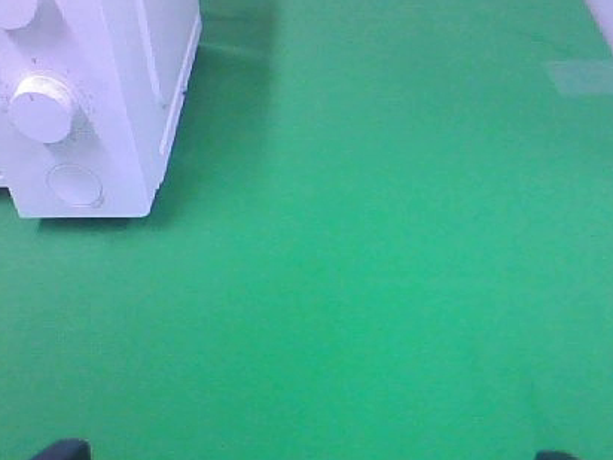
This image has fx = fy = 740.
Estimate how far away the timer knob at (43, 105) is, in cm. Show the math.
Physical size ≈ 3.9 cm
Edges: (32, 139), (53, 79)
Apparent size = √((53 − 32)² + (139 − 79)²) = 64 px
Depth = focal length × physical size ÷ apparent size = 740 × 3.9 ÷ 64 = 45.1 cm
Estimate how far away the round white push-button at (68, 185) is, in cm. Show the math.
Physical size ≈ 3.5 cm
Edges: (48, 185), (101, 185)
Apparent size = 101 − 48 = 53 px
Depth = focal length × physical size ÷ apparent size = 740 × 3.5 ÷ 53 = 48.9 cm
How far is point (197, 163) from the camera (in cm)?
58.8
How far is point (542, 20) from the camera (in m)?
0.73
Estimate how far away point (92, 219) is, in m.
0.54
